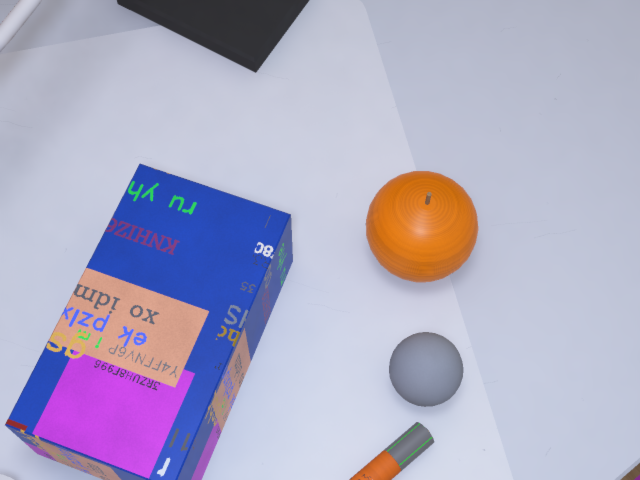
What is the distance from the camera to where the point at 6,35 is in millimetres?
456

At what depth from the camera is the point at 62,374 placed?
0.48m

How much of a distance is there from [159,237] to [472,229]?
0.17 meters

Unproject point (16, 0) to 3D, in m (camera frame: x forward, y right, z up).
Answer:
(0.652, -0.203, 0.160)

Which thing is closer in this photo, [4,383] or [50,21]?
[4,383]

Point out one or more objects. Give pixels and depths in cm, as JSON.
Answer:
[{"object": "ball", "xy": [426, 369], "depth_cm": 50.4}, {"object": "box", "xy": [157, 333], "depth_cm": 48.6}]

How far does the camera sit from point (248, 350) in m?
0.53

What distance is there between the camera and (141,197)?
51.8 cm

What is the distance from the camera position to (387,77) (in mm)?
629

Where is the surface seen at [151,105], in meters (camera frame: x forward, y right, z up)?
(0.617, -0.107, 0.085)

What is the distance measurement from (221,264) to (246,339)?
0.04 metres

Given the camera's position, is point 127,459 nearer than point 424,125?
Yes

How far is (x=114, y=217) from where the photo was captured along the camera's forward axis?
1.683ft

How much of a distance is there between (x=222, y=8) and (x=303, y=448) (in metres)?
0.29

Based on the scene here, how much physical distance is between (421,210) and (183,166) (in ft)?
0.53

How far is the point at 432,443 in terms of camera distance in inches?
20.40

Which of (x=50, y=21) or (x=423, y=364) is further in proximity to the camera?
(x=50, y=21)

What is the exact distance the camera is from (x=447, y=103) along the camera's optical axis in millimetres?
621
